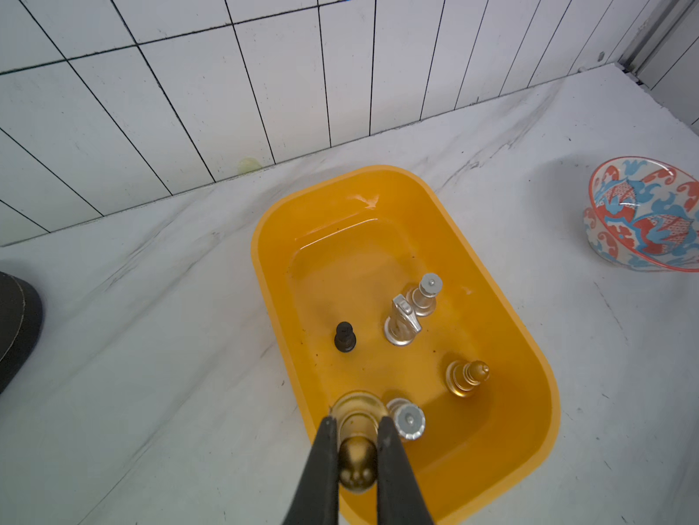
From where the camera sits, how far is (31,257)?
0.298m

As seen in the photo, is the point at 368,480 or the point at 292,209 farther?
the point at 292,209

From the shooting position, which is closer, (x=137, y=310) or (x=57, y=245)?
(x=137, y=310)

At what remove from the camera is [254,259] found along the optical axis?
0.225 metres

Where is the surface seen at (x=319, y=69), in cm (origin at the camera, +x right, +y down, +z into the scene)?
(-3.1, -18.9, 31.0)

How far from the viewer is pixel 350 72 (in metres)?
0.325

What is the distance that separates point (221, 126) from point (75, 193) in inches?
6.62

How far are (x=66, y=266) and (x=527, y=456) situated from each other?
419 millimetres

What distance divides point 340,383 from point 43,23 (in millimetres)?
333

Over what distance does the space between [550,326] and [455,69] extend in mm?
305

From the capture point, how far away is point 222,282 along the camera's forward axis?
0.289 metres

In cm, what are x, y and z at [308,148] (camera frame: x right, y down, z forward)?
(-5.2, -13.8, 38.2)

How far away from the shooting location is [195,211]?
1.058ft

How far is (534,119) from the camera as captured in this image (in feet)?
1.253

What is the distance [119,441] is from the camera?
0.768ft

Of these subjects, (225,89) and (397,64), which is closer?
(225,89)

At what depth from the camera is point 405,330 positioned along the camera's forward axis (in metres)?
0.239

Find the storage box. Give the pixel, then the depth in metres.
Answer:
[272,254], 0.262 metres
